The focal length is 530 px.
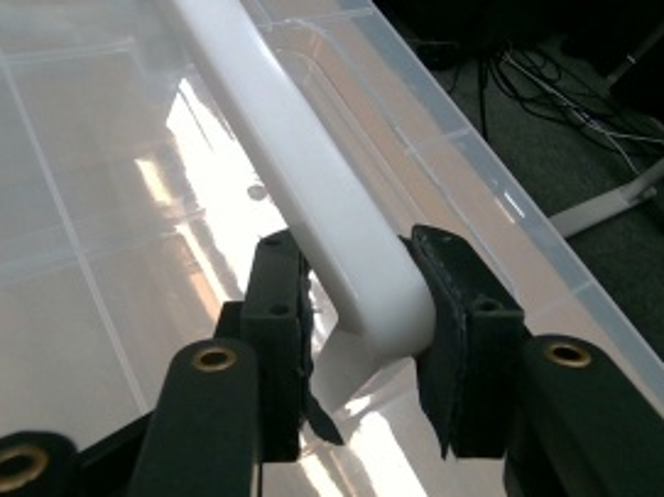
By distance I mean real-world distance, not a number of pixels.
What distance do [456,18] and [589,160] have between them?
1.968 ft

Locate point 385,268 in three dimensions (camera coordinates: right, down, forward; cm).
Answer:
(1.0, 0.3, 9.7)

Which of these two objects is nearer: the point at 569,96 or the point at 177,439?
the point at 177,439

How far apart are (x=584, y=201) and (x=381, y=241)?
160.7cm

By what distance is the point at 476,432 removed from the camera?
0.278ft

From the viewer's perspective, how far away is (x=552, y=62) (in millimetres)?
1867

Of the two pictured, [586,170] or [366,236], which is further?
[586,170]

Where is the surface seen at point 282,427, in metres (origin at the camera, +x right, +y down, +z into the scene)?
(-0.007, 0.027, 0.081)

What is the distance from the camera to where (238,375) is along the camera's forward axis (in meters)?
0.070

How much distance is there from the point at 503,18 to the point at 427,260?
1643 mm

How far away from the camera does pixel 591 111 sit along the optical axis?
5.842 ft

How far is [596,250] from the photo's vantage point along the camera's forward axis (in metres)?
1.460

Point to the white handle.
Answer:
(285, 138)

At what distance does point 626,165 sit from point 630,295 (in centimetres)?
49.9

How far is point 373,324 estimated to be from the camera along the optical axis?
3.66 inches

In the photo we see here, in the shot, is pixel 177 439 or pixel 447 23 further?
pixel 447 23

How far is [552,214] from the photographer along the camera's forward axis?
1473 mm

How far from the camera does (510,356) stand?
0.081m
